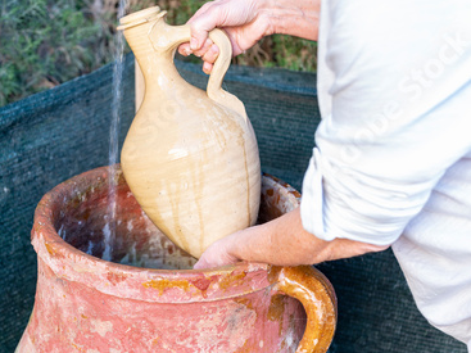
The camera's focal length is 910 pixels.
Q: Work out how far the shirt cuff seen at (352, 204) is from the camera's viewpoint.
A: 100.2 cm
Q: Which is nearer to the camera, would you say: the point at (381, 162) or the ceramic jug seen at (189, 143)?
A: The point at (381, 162)
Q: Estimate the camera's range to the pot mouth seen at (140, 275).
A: 113.7 cm
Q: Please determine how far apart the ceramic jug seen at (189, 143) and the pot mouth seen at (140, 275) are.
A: 21.7 cm
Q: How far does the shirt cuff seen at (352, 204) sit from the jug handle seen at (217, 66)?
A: 38.6 cm
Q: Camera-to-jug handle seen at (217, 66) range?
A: 131.9 cm
